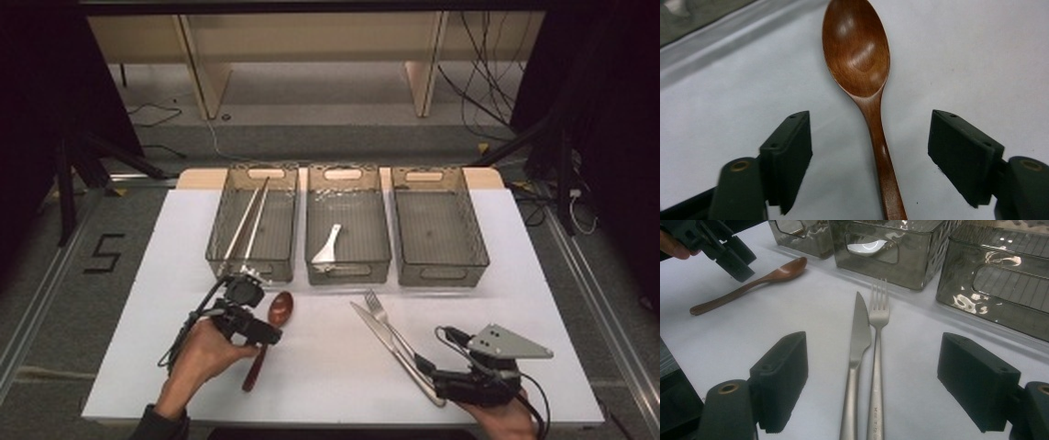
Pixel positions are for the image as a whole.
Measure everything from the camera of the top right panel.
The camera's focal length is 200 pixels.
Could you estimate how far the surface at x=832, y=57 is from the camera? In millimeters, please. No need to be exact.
In camera coordinates, the surface at x=832, y=57 has a depth of 125 mm.
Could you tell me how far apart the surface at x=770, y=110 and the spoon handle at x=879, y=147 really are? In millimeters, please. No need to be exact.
The vector from the surface at x=770, y=110 to the spoon handle at x=879, y=147 has a length of 74 mm.
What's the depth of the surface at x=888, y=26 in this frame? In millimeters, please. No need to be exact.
Relative to the camera, the surface at x=888, y=26 sits at a depth of 141 mm.
